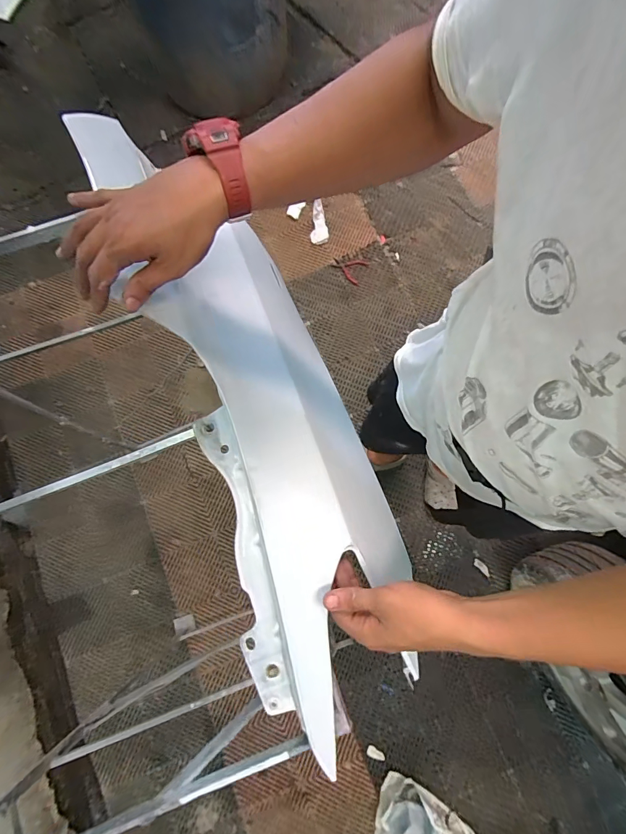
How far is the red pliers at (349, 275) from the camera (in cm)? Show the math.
Edges: (333, 265), (369, 265)
Physical size across the line of sight ~ 14.6 cm
Size in pixels = 369 - 333 = 36 px
Focal length ~ 390 px
Distance = focal length * physical size / size in pixels = 390 * 14.6 / 36 = 158.2 cm
